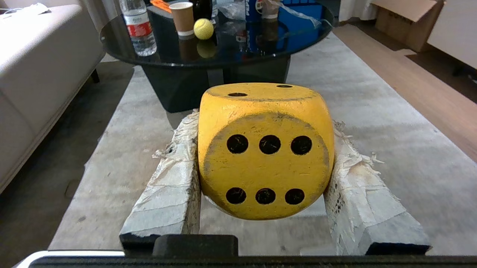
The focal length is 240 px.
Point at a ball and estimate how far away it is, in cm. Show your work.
Pixel: (204, 28)
Edges: (193, 29), (214, 29)
Apparent size = 214 − 193 = 21 px
True size ≈ 6.7 cm
Distance = focal length × true size / apparent size = 240 × 6.7 / 21 = 76.6 cm
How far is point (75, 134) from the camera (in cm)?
116.3
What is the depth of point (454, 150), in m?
0.965
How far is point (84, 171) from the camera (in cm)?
98.7
